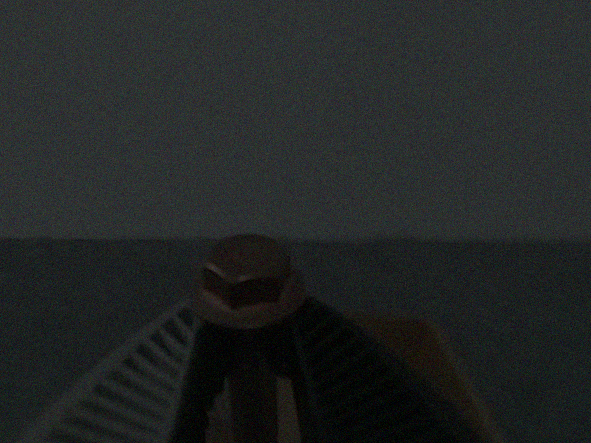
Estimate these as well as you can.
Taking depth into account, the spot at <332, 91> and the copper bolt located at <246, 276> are 47 cm apart.
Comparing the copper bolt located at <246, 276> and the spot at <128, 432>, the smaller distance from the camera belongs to the spot at <128, 432>.
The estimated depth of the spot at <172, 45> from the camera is 50 cm.
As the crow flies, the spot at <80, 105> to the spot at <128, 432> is 46 cm.
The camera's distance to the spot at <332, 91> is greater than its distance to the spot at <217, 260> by 44 cm.
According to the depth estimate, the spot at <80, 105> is 50 cm from the camera.
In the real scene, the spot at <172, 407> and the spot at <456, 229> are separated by 63 cm, point to point.
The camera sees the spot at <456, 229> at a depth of 68 cm.
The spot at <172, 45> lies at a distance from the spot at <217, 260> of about 42 cm.
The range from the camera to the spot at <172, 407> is 9 cm.
